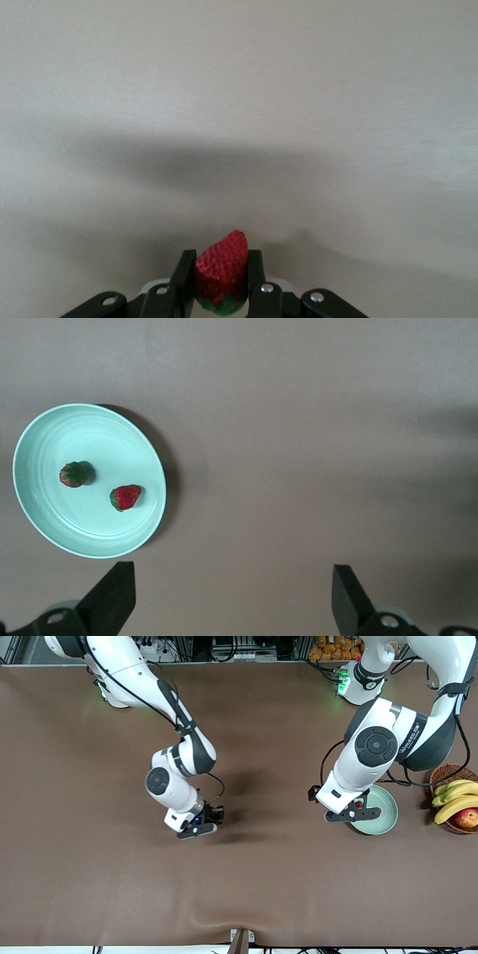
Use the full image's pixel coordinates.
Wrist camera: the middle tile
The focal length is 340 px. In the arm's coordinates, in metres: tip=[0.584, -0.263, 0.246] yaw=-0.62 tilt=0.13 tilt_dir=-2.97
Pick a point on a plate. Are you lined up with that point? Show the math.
Plate: at (106, 440)
Spot straight below the gripper: (265, 470)
Offset right in the image ≈ -0.196 m
Offset up in the image ≈ 0.040 m
Image right, in the arm's axes = (cos(yaw), sin(yaw)) = (cos(-0.62), sin(-0.62)) = (0.814, -0.581)
Image up, in the arm's axes = (-sin(yaw), cos(yaw)) = (0.581, 0.814)
Move = offset right × image right + offset up × image up = -0.196 × (0.814, -0.581) + 0.040 × (0.581, 0.814) = (-0.136, 0.146) m
Target = tip + move = (0.584, -0.263) + (-0.136, 0.146) = (0.448, -0.117) m
Length of the move = √((-0.136)² + 0.146²) = 0.200 m
Lined up (within 0.02 m)? 0.200 ≥ 0.02, so no
